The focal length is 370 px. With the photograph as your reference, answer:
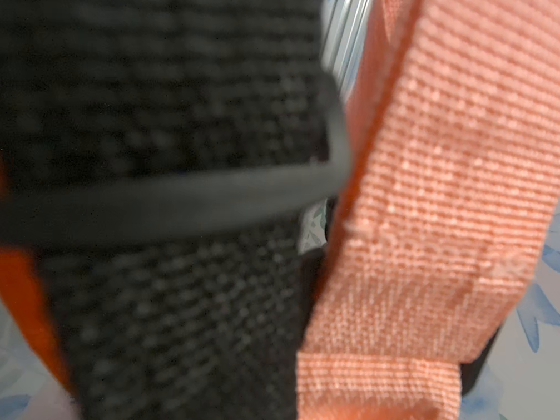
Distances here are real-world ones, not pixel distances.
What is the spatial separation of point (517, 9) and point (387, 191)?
0.031m

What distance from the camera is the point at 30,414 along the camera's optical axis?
14.22 inches

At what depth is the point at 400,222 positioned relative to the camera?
0.193 ft

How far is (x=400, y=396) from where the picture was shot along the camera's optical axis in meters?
0.067

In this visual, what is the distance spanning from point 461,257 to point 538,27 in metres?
0.035

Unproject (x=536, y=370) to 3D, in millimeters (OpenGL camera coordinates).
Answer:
(303, -176, -377)

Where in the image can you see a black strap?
(167, 150)

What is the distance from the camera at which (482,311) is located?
0.063 m

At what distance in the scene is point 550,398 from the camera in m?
0.369

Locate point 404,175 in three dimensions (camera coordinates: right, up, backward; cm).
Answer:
(2.0, 0.5, -5.8)

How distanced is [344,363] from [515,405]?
46.8 cm

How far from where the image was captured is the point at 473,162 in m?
0.057

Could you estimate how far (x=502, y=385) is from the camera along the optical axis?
401 millimetres

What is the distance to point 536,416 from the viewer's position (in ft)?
1.237
